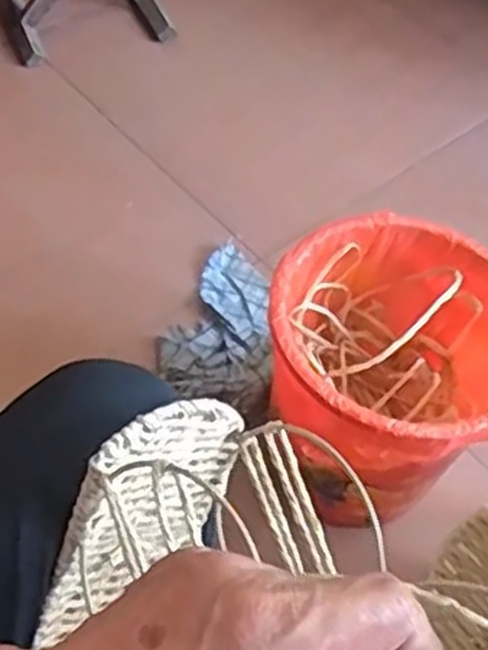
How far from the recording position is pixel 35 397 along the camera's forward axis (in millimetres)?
482

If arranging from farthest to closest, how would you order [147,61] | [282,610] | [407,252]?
[147,61]
[407,252]
[282,610]

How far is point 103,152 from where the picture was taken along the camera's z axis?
124.5 centimetres

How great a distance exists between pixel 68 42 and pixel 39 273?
1.596ft

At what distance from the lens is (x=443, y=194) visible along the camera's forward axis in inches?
49.81

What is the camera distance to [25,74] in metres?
1.31

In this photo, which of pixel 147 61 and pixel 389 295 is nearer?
pixel 389 295

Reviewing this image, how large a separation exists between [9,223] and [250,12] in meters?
0.61

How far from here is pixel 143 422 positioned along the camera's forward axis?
16.69 inches

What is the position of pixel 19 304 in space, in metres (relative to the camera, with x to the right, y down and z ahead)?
(-0.287, -0.027, 1.069)

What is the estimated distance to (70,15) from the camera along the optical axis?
1.37 metres

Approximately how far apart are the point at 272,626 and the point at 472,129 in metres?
1.23

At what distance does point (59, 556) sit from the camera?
0.42m

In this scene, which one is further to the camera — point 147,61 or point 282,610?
point 147,61

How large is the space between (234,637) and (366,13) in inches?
56.38

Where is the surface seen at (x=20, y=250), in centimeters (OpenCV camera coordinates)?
(-30.2, -10.1, 113.1)

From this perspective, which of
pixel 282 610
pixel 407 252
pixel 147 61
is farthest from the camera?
pixel 147 61

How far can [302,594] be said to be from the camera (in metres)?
0.28

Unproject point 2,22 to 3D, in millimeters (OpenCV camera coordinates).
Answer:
(-416, -521, 1416)

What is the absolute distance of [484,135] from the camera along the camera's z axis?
1366 mm

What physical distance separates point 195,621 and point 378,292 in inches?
26.59

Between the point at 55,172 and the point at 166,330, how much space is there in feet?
1.08
